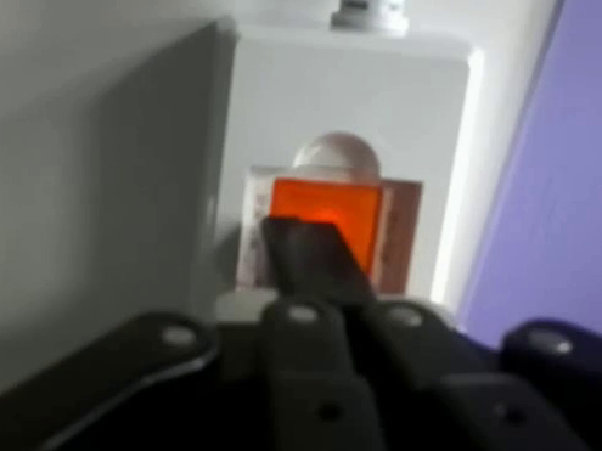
Query: Tell me the distance between the camera and point (51, 151). (Unit: millimeters) Just the number.
Result: 205
Query: Tell me the distance between the camera and point (488, 206). (Unit: millimeters) Just the number.
Result: 219
Query: Tell me the distance between the camera and point (528, 10). (Unit: millimeters) Just the number.
Result: 208
